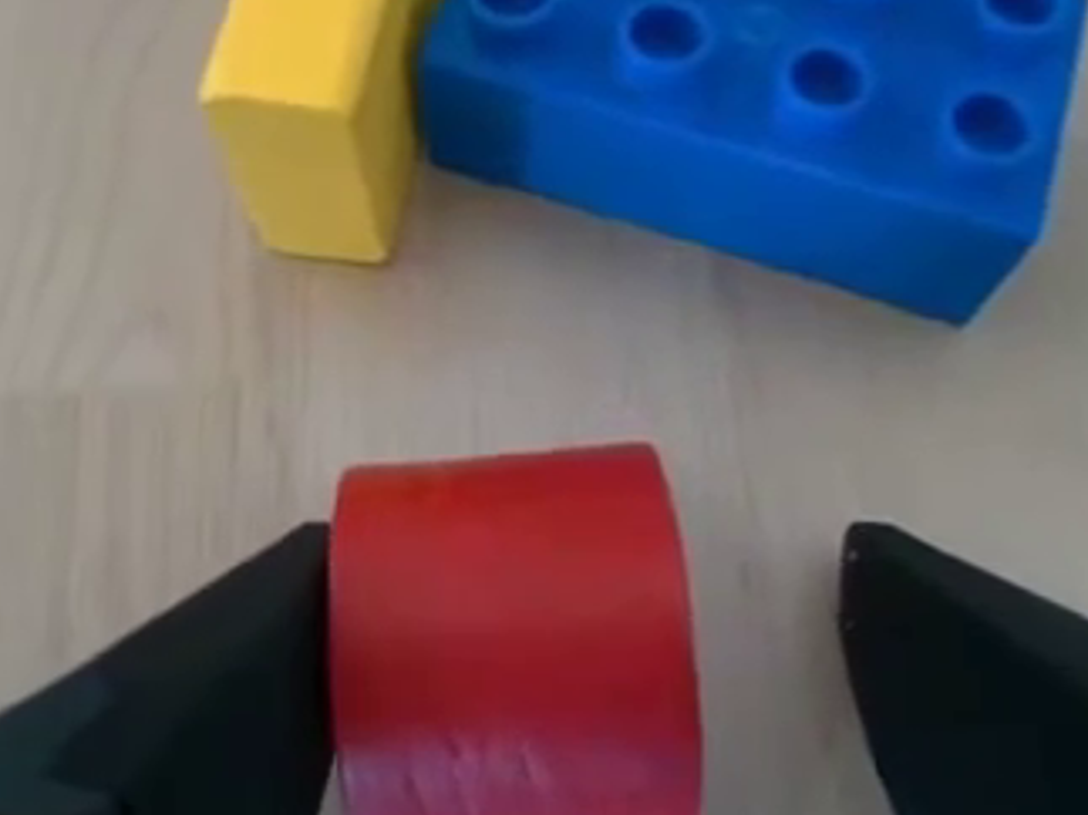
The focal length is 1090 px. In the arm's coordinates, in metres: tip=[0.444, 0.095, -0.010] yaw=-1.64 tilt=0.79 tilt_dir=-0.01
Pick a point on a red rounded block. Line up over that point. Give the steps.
Red rounded block: at (513, 658)
Spot straight below the gripper: (599, 591)
Offset right in the picture: about -0.007 m
Offset up in the picture: about -0.011 m
Picture right, in the arm's axes = (cos(yaw), sin(yaw)) = (cos(-1.64), sin(-1.64)) = (-0.069, -0.998)
Picture up, in the arm's axes = (-sin(yaw), cos(yaw)) = (0.998, -0.069)
Move = offset right * picture right + offset up * picture up = -0.007 * (-0.069, -0.998) + (-0.011) * (0.998, -0.069) = (-0.010, 0.008) m
New position = tip + move = (0.444, 0.095) + (-0.010, 0.008) = (0.434, 0.103) m
Distance to move = sqrt((-0.010)^2 + 0.008^2) = 0.013 m
Already lined up (within 0.02 m)? 0.013 < 0.02, so yes
